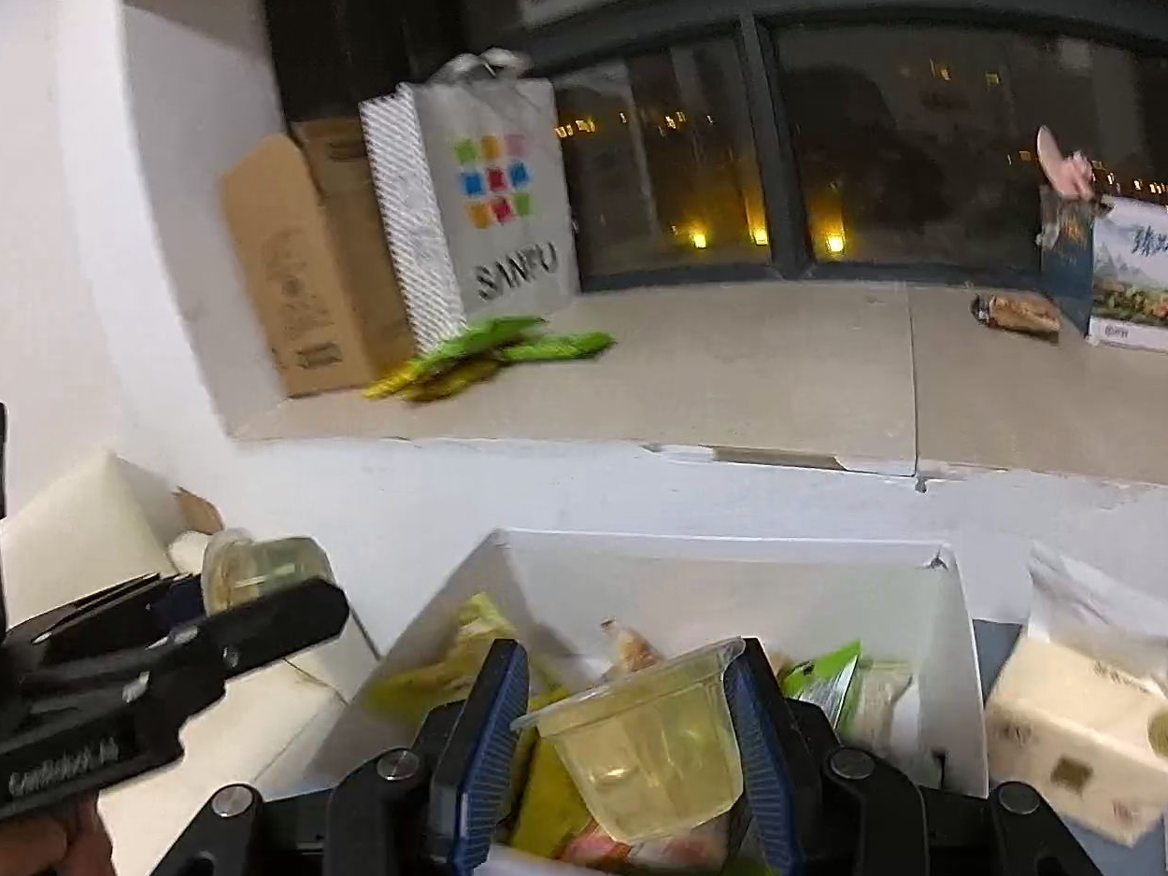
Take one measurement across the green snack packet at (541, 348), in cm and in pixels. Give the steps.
Physical size ≈ 13.7 cm
Endpoints: (495, 353), (613, 342)
Apparent size = √((613 - 495)² + (353 - 342)²) = 119 px
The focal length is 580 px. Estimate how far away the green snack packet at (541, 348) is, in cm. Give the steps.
Depth = focal length · physical size / apparent size = 580 · 13.7 / 119 = 66.8 cm
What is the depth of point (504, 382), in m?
0.60
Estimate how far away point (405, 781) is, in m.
0.07
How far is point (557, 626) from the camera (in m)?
0.39
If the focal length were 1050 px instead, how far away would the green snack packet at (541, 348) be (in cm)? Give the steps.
Depth = focal length · physical size / apparent size = 1050 · 13.7 / 119 = 120.9 cm
